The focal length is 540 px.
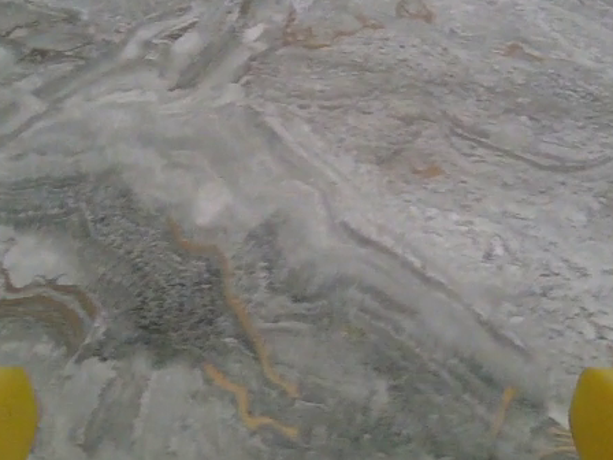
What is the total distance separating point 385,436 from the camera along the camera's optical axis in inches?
5.05

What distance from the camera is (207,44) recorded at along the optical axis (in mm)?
195

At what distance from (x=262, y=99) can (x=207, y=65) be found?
27 millimetres

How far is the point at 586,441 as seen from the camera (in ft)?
0.314

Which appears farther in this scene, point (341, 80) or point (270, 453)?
point (341, 80)

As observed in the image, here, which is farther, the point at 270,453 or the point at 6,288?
the point at 6,288

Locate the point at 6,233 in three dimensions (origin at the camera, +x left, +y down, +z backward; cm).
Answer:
(9.0, 0.1, -15.6)

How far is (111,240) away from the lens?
15.5 centimetres

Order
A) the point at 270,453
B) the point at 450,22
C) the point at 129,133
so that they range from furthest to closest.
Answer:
the point at 450,22
the point at 129,133
the point at 270,453

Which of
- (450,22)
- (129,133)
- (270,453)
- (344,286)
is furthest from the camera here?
(450,22)

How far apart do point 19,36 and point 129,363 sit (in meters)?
0.143

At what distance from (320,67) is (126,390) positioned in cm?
12.2

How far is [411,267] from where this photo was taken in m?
0.149

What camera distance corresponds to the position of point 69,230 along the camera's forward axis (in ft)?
0.513

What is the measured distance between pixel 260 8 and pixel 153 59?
0.047 m

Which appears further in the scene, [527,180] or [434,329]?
[527,180]

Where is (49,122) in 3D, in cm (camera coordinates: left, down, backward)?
(8.8, -3.7, -17.7)

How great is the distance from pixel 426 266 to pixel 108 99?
0.395ft

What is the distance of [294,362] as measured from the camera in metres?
0.137

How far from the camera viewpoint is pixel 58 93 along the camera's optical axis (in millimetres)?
184

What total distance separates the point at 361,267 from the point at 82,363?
0.077 m

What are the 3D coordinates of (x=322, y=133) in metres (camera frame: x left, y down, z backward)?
(-0.005, -0.031, -0.173)

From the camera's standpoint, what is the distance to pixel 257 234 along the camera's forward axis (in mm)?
155
